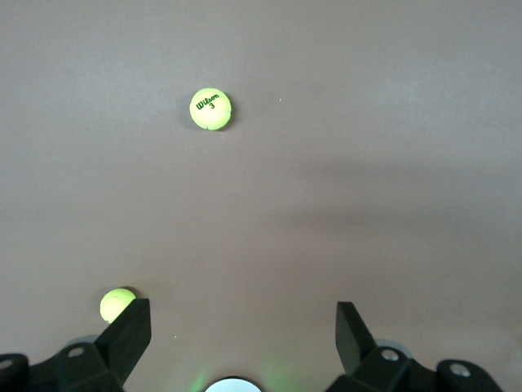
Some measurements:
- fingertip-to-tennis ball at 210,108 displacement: left 7.5 cm / up 17.8 cm / forward 36.1 cm
